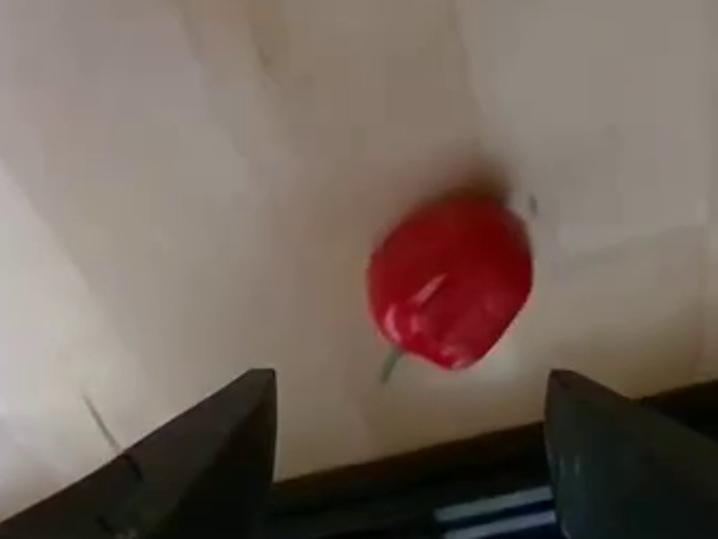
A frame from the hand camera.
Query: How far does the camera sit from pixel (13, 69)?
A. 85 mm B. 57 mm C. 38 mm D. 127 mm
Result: D
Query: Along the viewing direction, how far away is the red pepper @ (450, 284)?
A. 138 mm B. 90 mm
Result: A
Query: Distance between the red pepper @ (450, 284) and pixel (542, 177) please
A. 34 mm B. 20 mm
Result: A
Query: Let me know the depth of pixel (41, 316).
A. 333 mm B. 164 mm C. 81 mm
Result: B
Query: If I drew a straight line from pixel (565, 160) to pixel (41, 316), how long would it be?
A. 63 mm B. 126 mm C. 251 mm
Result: B
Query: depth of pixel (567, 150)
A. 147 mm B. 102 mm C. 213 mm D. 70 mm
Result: A
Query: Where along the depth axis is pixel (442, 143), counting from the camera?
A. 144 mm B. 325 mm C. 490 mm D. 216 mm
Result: A
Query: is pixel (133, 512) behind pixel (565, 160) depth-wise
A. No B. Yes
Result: A
